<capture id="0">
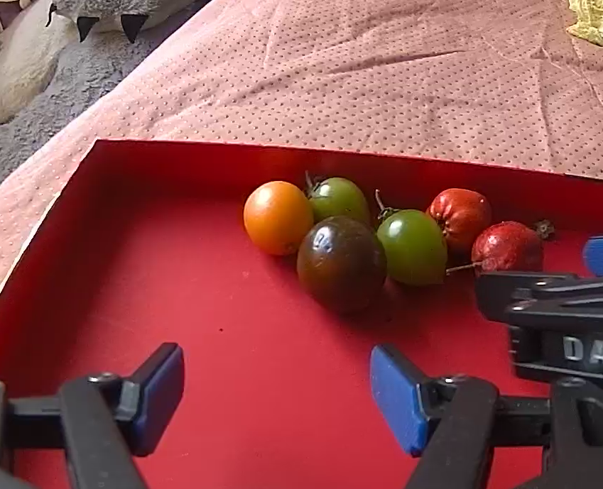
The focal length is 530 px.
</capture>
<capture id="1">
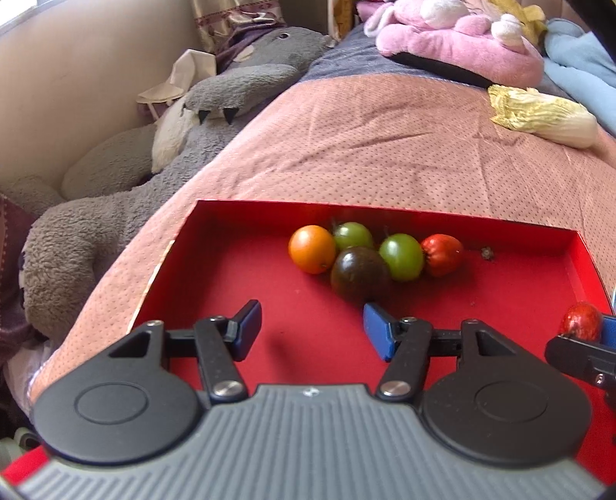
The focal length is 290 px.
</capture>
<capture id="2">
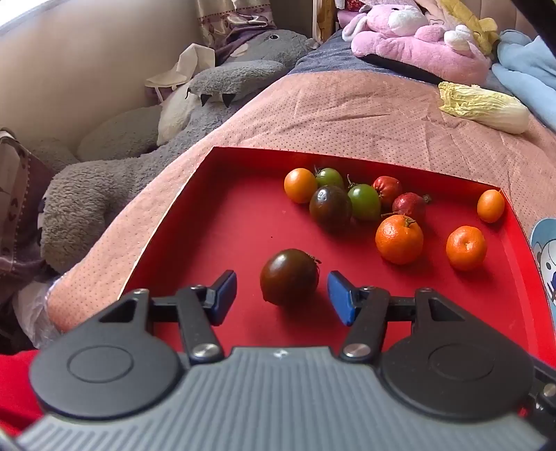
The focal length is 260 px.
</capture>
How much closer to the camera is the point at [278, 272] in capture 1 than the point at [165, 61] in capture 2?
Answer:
84 cm
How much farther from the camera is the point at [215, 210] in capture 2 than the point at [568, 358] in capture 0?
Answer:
12 cm
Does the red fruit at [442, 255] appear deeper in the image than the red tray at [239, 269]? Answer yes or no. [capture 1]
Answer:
no
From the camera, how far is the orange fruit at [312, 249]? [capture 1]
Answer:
roughly 18 cm
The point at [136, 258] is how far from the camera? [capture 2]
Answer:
roughly 21 cm
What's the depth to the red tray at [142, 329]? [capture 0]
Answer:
roughly 21 cm
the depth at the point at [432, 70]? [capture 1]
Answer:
roughly 44 cm
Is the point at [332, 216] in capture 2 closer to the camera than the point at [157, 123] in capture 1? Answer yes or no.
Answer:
yes
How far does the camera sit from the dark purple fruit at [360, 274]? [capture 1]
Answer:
roughly 16 cm
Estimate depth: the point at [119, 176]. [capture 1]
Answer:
roughly 69 cm
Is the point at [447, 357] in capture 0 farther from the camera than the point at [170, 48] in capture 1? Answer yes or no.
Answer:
no
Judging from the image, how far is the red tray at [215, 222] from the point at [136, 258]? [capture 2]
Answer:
roughly 9 cm
